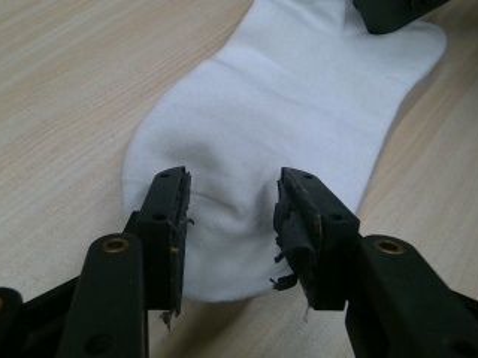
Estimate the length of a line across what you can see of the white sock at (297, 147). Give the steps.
Real span ≈ 8.8 cm
Edges: (206, 59), (357, 205)
Span in the image = sqrt((357 - 206)^2 + (205 - 59)^2) = 210 px
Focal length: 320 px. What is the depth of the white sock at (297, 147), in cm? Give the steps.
Depth = focal length * real span / span in the image = 320 * 8.8 / 210 = 13.4 cm
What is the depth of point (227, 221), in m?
0.10
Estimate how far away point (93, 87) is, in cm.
13.6
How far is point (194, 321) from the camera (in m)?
0.10
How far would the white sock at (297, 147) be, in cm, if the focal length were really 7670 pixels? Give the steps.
Depth = focal length * real span / span in the image = 7670 * 8.8 / 210 = 321.4 cm
